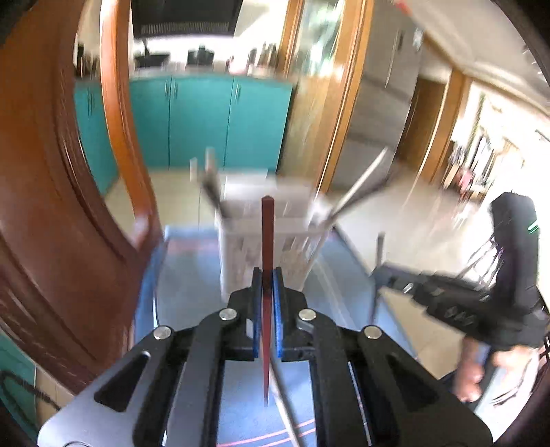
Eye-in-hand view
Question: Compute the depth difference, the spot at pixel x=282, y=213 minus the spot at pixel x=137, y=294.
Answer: 9.0 centimetres.

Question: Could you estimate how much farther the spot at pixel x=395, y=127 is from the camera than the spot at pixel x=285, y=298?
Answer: 130.1 centimetres.

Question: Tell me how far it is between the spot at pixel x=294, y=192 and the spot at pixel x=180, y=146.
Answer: 127.0 centimetres.

